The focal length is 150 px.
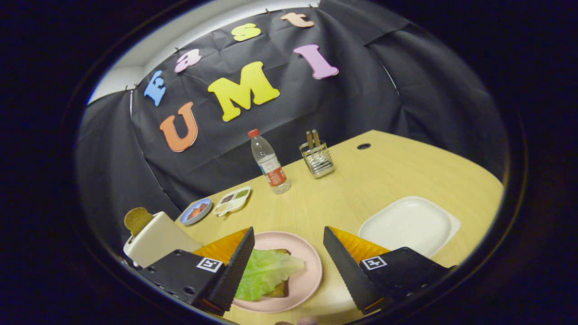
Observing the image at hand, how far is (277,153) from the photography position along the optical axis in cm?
81.3

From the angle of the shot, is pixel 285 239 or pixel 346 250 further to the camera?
pixel 285 239

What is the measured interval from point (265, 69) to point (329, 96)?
41.4 cm

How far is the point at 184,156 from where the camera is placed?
73.5 centimetres

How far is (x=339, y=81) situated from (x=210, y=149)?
890 millimetres

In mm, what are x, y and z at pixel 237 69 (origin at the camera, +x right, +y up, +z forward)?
(-333, 649, 632)

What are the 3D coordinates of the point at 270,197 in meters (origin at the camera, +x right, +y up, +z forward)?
(-0.073, -0.124, 0.459)

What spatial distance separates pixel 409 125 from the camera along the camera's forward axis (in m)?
0.68

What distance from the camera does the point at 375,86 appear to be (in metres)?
0.67

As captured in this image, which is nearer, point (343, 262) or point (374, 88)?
point (343, 262)

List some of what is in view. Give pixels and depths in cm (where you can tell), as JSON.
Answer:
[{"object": "round pink plate", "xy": [307, 282]}, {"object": "white rounded-square tray", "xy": [408, 223], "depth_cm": 15.0}, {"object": "wire metal cutlery holder", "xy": [317, 160]}, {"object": "small blue dish", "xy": [195, 211]}, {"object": "cream-white boxy toaster", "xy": [156, 239]}, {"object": "red cap", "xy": [254, 133], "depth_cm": 39.9}]

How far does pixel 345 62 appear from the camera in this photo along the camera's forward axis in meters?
0.63

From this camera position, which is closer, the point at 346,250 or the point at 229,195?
the point at 346,250

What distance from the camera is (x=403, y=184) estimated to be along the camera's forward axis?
0.24 metres

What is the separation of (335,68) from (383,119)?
0.47 m

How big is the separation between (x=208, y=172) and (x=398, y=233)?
0.94 metres

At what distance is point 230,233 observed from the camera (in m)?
0.33

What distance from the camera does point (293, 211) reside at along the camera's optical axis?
0.34 meters
